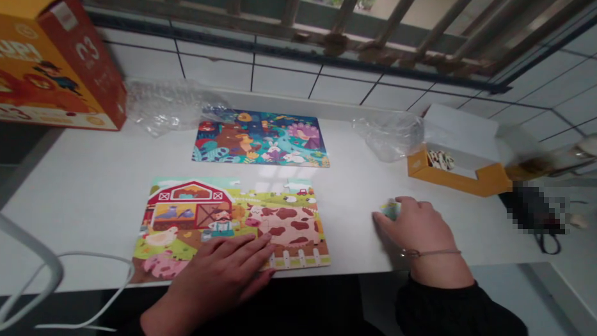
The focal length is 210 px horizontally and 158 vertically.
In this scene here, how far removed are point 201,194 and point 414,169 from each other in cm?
49.5

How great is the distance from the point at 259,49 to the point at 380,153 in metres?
0.418

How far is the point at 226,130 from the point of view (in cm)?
49.5

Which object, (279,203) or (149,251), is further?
(279,203)

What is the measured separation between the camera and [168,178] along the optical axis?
0.363 m

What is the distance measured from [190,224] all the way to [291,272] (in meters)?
0.199

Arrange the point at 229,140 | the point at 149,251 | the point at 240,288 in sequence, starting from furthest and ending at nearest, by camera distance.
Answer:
1. the point at 229,140
2. the point at 149,251
3. the point at 240,288

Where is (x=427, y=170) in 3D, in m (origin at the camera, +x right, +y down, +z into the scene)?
(0.303, 0.012, 0.516)

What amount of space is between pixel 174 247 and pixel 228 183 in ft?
0.568

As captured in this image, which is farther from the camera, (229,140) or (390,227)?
(229,140)

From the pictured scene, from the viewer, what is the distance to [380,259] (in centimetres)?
36.2

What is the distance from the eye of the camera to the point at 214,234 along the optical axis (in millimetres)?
316

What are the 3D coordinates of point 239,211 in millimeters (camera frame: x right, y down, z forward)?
(-109, 107, 358)

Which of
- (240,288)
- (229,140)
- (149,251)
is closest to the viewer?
(240,288)

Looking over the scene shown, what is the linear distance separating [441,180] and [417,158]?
0.092 metres

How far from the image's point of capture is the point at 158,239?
288mm

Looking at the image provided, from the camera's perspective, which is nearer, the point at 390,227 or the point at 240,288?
the point at 240,288

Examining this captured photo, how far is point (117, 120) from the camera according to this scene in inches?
16.04

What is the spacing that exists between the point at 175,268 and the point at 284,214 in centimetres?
20.6

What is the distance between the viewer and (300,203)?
402 mm

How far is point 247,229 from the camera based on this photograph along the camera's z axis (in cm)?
33.6

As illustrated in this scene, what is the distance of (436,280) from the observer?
26.5cm

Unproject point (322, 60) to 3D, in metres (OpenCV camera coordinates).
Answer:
(0.047, -0.300, 0.488)
